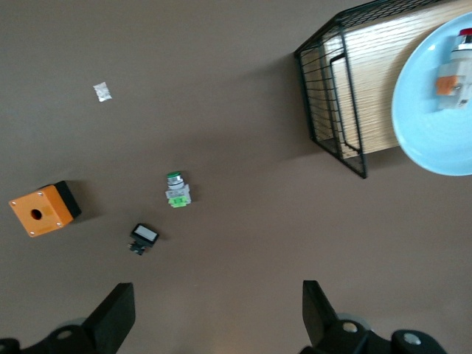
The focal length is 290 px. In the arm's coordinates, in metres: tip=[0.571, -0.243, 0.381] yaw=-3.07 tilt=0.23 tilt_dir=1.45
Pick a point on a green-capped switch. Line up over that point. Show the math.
Green-capped switch: at (178, 190)
Going straight down, the gripper lands at: (241, 148)
Offset right in the picture ~ -0.120 m
Offset up in the picture ~ -0.073 m
Picture right, in the arm's axes = (cos(yaw), sin(yaw)) = (cos(-3.07), sin(-3.07)) = (-0.997, -0.072)
Picture up, in the arm's axes = (-sin(yaw), cos(yaw)) = (0.072, -0.997)
Move = offset right * picture right + offset up * picture up = -0.120 * (-0.997, -0.072) + (-0.073) * (0.072, -0.997) = (0.114, 0.081) m
New position = tip + move = (0.571, -0.243) + (0.114, 0.081) = (0.685, -0.162) m
Distance to move = sqrt(0.114**2 + 0.081**2) = 0.140 m
Lined up to begin with (within 0.02 m)? 0.140 >= 0.02, so no
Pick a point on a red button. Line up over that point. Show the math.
Red button: at (456, 70)
Going straight down, the gripper lands at: (241, 148)
Offset right in the picture ~ 0.252 m
Offset up in the picture ~ 0.124 m
Picture right, in the arm's axes = (cos(yaw), sin(yaw)) = (cos(-3.07), sin(-3.07)) = (-0.997, -0.072)
Picture up, in the arm's axes = (-sin(yaw), cos(yaw)) = (0.072, -0.997)
Move = offset right * picture right + offset up * picture up = 0.252 * (-0.997, -0.072) + 0.124 * (0.072, -0.997) = (-0.242, -0.142) m
New position = tip + move = (0.571, -0.243) + (-0.242, -0.142) = (0.329, -0.385) m
Distance to move = sqrt((-0.242)**2 + (-0.142)**2) = 0.281 m
Lined up to begin with (within 0.02 m)? 0.281 >= 0.02, so no
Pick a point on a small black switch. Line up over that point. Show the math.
Small black switch: at (143, 237)
Going straight down, the gripper lands at: (241, 148)
Offset right in the picture ~ -0.197 m
Offset up in the picture ~ -0.169 m
Picture right, in the arm's axes = (cos(yaw), sin(yaw)) = (cos(-3.07), sin(-3.07)) = (-0.997, -0.072)
Picture up, in the arm's axes = (-sin(yaw), cos(yaw)) = (0.072, -0.997)
Move = offset right * picture right + offset up * picture up = -0.197 * (-0.997, -0.072) + (-0.169) * (0.072, -0.997) = (0.184, 0.183) m
New position = tip + move = (0.571, -0.243) + (0.184, 0.183) = (0.755, -0.060) m
Distance to move = sqrt(0.184**2 + 0.183**2) = 0.260 m
Lined up to begin with (within 0.02 m)? 0.260 >= 0.02, so no
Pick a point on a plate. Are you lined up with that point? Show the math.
Plate: at (431, 122)
Going straight down, the gripper lands at: (241, 148)
Offset right in the picture ~ 0.242 m
Offset up in the picture ~ 0.065 m
Picture right, in the arm's axes = (cos(yaw), sin(yaw)) = (cos(-3.07), sin(-3.07)) = (-0.997, -0.072)
Picture up, in the arm's axes = (-sin(yaw), cos(yaw)) = (0.072, -0.997)
Move = offset right * picture right + offset up * picture up = 0.242 * (-0.997, -0.072) + 0.065 * (0.072, -0.997) = (-0.237, -0.082) m
New position = tip + move = (0.571, -0.243) + (-0.237, -0.082) = (0.334, -0.325) m
Distance to move = sqrt((-0.237)**2 + (-0.082)**2) = 0.251 m
Lined up (within 0.02 m)? 0.251 >= 0.02, so no
